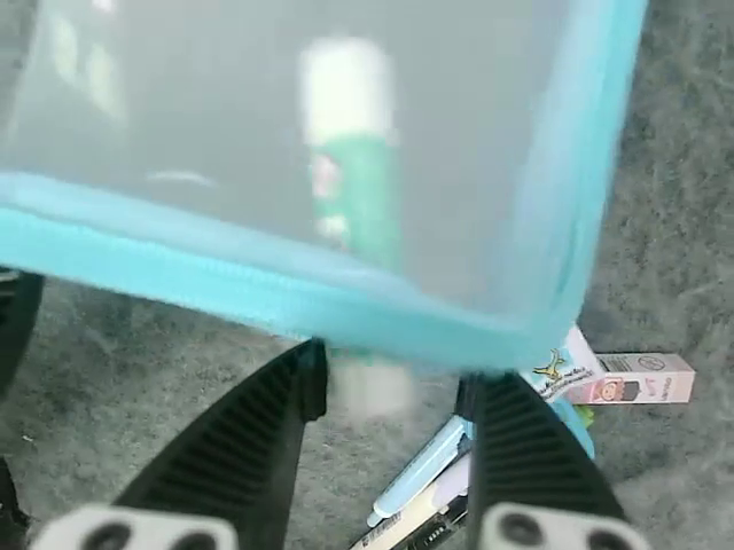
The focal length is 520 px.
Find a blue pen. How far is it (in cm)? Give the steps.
Pixel: (437, 455)
Edges: (409, 464), (429, 483)
Apparent size = sqrt((429 - 409)**2 + (483 - 464)**2) = 28 px
Actual size ~ 1.4 cm
Distance from the camera = focal length * actual size / apparent size = 520 * 1.4 / 28 = 26.0 cm
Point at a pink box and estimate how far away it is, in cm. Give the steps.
Pixel: (635, 377)
Edges: (629, 354), (629, 403)
Apparent size = 403 - 354 = 49 px
Actual size ~ 2.1 cm
Distance from the camera = focal length * actual size / apparent size = 520 * 2.1 / 49 = 22.3 cm
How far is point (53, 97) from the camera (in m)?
0.186
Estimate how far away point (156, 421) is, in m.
0.240
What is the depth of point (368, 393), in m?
0.234
